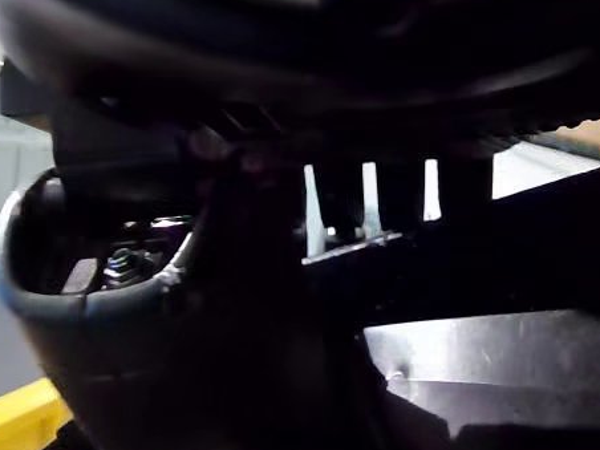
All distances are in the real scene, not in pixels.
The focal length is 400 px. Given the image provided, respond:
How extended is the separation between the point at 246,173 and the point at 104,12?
0.03m

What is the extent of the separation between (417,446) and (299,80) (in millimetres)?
75

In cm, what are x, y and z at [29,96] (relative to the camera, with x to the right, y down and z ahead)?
(-4.1, -2.0, 6.4)

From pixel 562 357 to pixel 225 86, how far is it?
92mm

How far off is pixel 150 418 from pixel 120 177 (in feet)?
0.12

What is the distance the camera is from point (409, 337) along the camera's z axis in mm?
101

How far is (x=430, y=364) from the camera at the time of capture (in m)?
0.10

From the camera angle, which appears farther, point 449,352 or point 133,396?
point 449,352

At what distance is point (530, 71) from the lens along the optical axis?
0.05 meters

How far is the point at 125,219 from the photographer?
0.224 feet

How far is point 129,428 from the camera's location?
0.220 feet

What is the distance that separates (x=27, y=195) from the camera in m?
0.07

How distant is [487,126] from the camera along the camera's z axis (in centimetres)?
6.3

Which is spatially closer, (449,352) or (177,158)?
(177,158)

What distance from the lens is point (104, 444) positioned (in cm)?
7.0

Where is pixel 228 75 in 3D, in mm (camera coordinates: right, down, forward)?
(-9, -20, 54)

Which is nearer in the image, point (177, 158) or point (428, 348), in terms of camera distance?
point (177, 158)

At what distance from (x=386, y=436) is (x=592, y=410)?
43 millimetres

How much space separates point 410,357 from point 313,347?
40 millimetres

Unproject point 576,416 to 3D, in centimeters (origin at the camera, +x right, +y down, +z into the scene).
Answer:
(5.8, 4.0, 8.0)

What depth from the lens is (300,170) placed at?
2.68 inches
